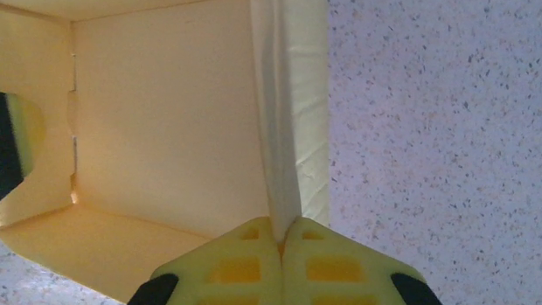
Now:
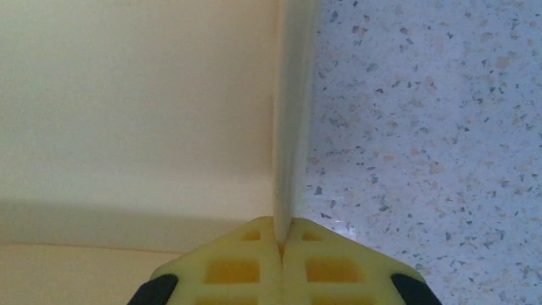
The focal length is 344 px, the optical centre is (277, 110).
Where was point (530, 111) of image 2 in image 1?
[440, 143]
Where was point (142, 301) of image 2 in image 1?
on the gripper
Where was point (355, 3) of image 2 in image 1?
[370, 69]
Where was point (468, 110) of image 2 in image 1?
[413, 135]
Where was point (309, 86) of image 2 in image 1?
[341, 104]
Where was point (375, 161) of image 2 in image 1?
[365, 152]
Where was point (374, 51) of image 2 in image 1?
[374, 95]
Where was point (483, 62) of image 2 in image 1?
[422, 113]
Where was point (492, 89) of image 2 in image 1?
[425, 127]
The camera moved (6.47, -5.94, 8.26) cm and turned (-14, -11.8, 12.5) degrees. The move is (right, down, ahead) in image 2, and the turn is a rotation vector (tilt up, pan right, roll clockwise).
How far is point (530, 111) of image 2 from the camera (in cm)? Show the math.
In image 1: (440, 143)
Lens distortion: small
Without the rotation = (440, 143) rotated by (14, 11.8, -12.5) degrees = (536, 7)
Parallax in y = 7 - 111 = -104 px
Pixels from centre = 7 - 110 = -103 px
Depth = (focal length · move down - pixels from centre · move ahead) / parallax = (344 · (-5.94) - (-103) · 8.26) / (-104) = (-2043.36 - (-850.78)) / (-104) = -1192.58 / (-104) = 11.5 cm
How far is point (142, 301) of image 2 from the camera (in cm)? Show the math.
In image 1: it moves with the camera, so can't triangulate
Depth by eye ≈ 5.6 cm
